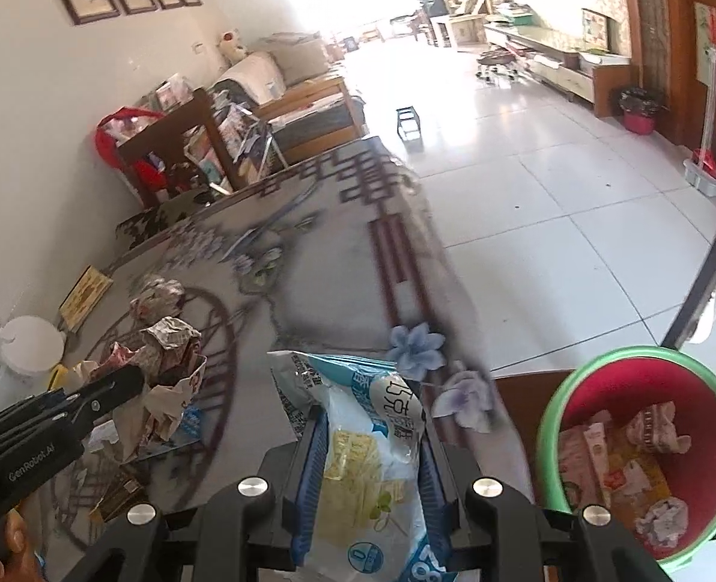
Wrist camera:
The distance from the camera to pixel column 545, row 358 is 1.035 m.
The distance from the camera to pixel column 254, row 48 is 2.903 m.
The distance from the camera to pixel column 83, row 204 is 0.927 m.
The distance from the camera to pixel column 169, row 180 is 1.086 m.
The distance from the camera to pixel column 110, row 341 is 0.544 m.
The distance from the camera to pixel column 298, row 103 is 1.981 m.
